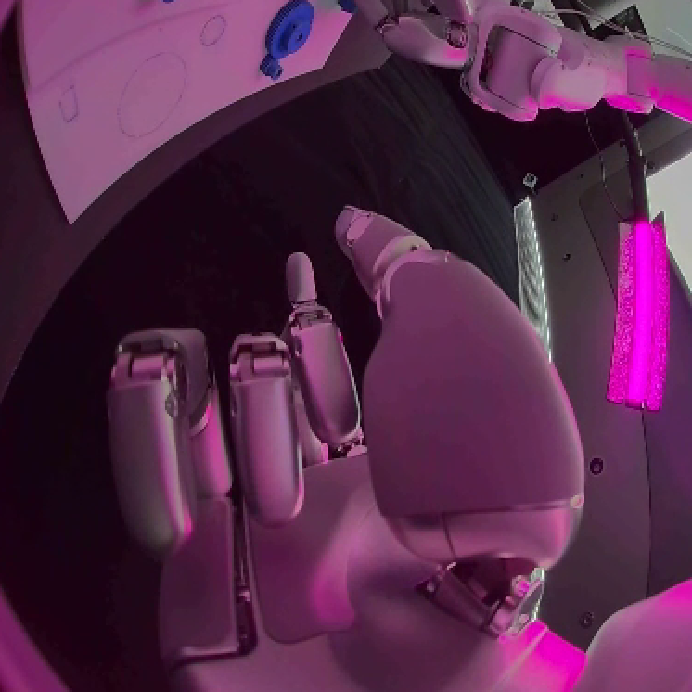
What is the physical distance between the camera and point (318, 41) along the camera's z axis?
234 mm

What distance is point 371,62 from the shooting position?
0.467 metres

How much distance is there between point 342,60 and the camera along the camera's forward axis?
348 mm

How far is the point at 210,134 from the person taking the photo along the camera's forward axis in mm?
230

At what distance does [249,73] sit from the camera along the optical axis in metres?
0.192

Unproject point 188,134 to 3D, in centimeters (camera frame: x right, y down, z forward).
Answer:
(-17.3, -17.2, 19.6)

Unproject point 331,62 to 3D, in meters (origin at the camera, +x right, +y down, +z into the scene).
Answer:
(-0.037, -0.396, 0.322)

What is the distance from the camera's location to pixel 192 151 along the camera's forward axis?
0.222 meters

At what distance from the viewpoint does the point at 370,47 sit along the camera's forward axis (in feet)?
1.251

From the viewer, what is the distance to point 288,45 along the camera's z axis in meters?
0.175

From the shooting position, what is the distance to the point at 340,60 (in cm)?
34.1
